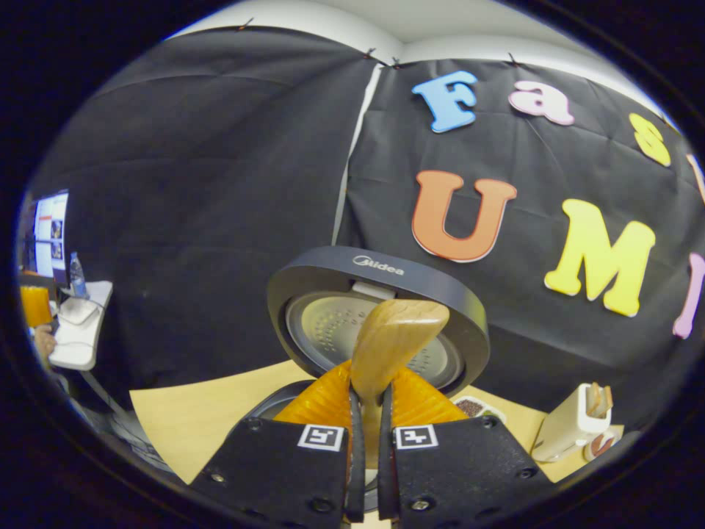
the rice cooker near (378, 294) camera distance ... 15.1 cm
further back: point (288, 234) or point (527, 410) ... point (288, 234)
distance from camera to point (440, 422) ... 7.2 cm
